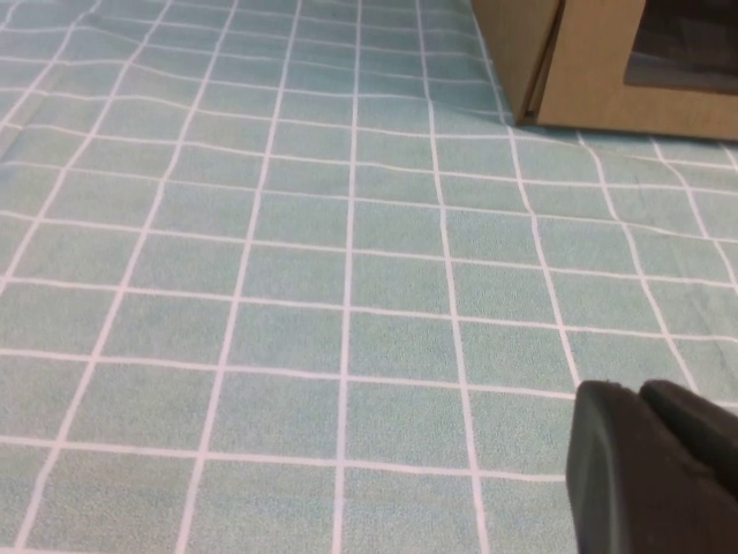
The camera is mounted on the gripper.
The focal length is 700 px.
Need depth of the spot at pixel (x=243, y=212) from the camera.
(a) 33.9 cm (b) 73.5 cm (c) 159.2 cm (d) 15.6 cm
(a) 33.9 cm
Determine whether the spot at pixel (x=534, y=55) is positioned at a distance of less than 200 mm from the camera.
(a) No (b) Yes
(a) No
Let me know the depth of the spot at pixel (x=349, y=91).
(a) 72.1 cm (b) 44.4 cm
(b) 44.4 cm
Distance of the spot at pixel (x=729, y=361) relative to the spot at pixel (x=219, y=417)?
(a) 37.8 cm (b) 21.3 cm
(b) 21.3 cm
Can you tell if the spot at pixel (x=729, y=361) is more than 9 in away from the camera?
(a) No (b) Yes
(b) Yes
